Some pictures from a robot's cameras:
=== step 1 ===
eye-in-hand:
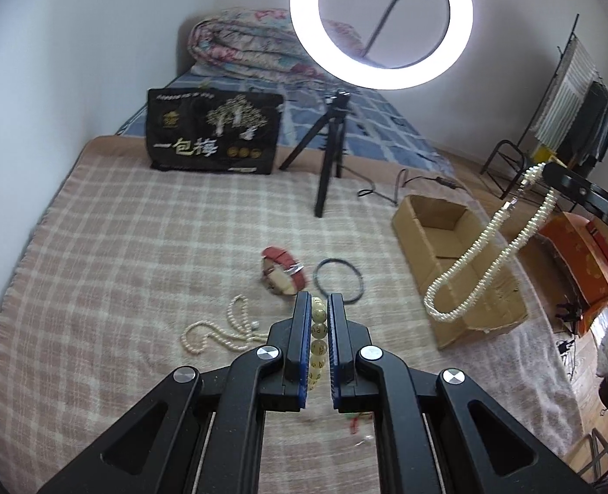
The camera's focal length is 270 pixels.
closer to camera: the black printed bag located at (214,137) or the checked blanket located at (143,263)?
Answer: The checked blanket.
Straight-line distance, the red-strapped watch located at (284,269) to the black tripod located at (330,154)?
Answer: My estimate is 21.4 cm.
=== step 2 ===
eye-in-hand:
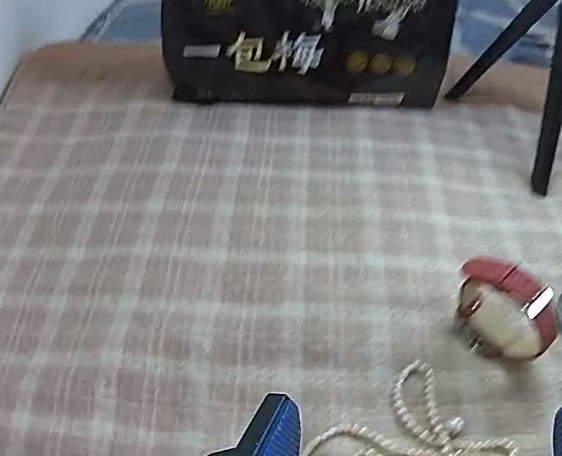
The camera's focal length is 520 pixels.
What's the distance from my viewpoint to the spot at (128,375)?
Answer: Approximately 26.5 cm.
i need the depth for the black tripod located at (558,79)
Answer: 34.7 cm or so.
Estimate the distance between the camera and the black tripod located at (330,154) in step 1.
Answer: The depth is 40.4 cm.
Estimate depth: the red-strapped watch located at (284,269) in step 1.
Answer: I'd say 28.9 cm.
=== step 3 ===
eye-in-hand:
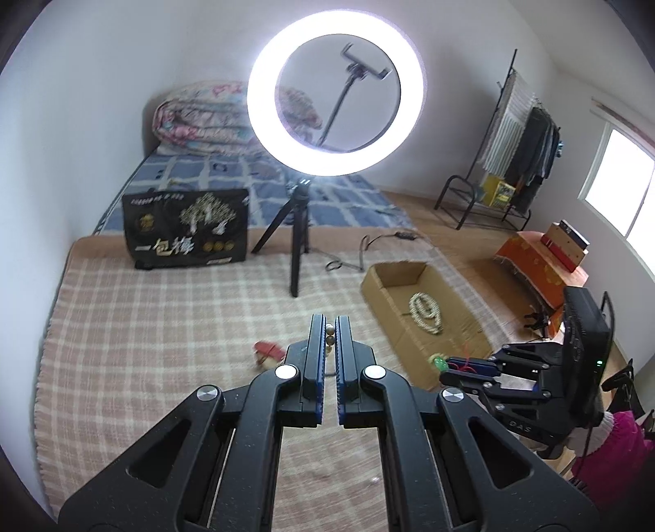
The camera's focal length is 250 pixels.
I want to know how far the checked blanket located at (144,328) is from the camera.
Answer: Depth: 29.8 cm.
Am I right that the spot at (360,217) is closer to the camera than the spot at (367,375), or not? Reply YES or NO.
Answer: NO
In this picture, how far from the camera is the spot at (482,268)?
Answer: 147.6 cm, roughly.
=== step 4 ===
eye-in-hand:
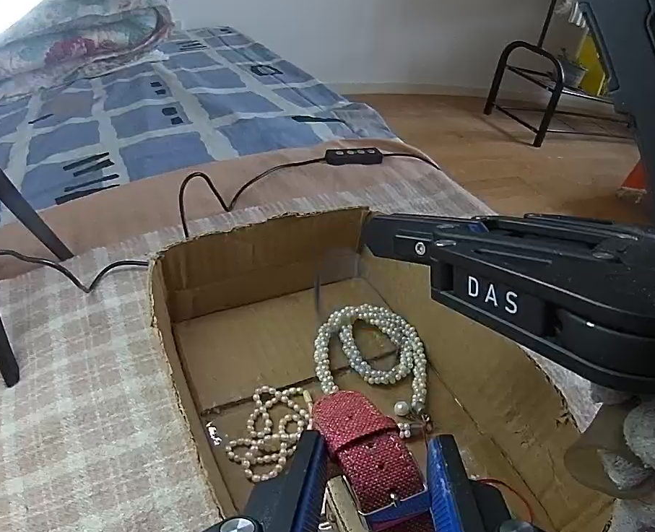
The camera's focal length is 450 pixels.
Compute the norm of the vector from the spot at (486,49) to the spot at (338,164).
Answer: Roughly 179.4 cm.
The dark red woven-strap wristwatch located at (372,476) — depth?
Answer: 10.5 cm or so.
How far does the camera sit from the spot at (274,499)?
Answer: About 8.6 cm.
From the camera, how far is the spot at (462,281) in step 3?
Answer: Close to 61.9 cm.
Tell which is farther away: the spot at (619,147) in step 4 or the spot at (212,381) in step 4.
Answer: The spot at (619,147) in step 4.
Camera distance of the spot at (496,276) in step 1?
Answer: I'd estimate 38.2 cm.
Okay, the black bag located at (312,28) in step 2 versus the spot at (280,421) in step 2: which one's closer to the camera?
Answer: Looks like the spot at (280,421) in step 2.
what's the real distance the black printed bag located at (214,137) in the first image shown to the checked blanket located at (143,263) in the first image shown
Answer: Estimated: 23.7 cm.
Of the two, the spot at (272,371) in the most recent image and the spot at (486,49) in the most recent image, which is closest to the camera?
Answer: The spot at (272,371) in the most recent image, by the look of it.
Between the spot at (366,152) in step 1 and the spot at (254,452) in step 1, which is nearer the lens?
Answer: The spot at (254,452) in step 1 sits closer.
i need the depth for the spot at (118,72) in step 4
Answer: Somewhere near 83.8 cm.
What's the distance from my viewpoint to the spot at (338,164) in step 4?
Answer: That's 50.5 cm.
